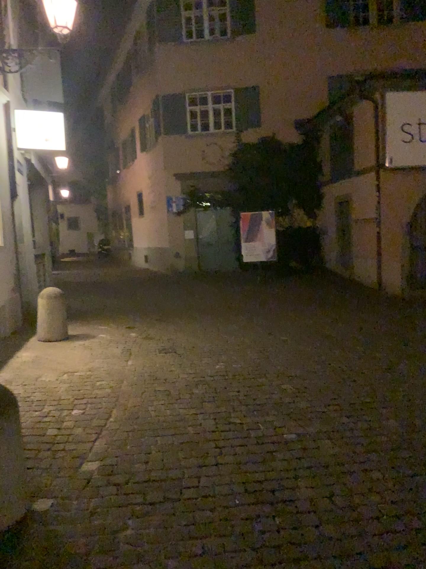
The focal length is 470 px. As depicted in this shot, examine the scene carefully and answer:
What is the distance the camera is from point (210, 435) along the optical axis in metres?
3.33

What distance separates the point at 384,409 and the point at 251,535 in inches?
77.6

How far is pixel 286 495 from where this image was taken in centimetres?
257

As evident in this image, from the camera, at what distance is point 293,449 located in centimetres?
312

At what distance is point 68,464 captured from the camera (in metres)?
2.92

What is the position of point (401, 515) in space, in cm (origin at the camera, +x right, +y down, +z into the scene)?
(97, 122, 242)

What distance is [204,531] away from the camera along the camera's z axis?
7.45 ft

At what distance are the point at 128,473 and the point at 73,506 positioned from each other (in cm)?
41

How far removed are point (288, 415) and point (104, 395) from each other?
5.20 feet

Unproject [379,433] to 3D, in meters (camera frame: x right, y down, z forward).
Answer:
(1.19, 1.10, 3.37)

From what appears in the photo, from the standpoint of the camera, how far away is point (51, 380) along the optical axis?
452 centimetres

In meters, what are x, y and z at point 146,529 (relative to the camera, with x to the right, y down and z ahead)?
(-0.32, 1.21, 2.29)

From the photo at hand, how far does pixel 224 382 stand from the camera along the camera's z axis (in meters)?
4.43

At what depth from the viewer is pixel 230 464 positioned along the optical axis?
2918 millimetres

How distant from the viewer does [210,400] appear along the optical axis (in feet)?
13.1
